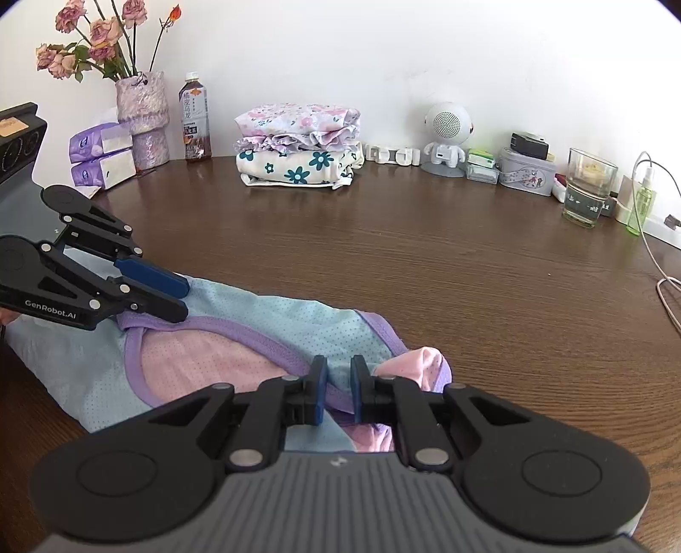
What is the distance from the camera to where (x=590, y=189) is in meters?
0.351

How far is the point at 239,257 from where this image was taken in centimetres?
28.0

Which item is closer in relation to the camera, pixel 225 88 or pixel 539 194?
pixel 539 194

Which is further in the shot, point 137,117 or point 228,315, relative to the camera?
point 137,117

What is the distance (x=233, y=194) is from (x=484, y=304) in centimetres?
36.1

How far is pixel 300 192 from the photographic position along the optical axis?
0.416m

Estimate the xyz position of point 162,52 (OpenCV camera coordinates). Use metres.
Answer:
(-0.438, -0.580, 0.524)

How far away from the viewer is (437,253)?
0.287 m

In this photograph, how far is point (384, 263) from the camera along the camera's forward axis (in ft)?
0.891

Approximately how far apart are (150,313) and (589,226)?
0.556 meters

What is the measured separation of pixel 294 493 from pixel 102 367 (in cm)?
18.1

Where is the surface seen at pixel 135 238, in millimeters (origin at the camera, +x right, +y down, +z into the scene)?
(-246, -60, 321)

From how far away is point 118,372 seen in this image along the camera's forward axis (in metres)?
0.155

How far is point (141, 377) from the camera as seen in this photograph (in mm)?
160

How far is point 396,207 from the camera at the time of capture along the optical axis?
1.237ft

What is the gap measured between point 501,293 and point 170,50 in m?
0.841

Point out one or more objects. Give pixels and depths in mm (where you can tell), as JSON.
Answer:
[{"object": "tin", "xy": [528, 172], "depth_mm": 460}, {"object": "glass", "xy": [590, 187]}, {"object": "bottle", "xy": [196, 119], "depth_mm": 569}]

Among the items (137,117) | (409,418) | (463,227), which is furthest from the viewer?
(137,117)
